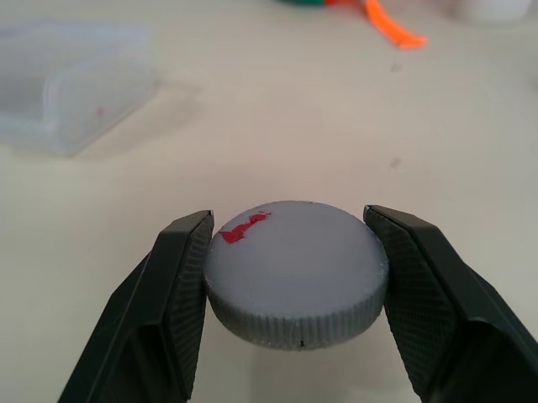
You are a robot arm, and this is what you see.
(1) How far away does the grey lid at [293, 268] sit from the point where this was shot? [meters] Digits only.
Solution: 0.078
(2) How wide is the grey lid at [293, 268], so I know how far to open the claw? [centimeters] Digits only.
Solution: 4.3
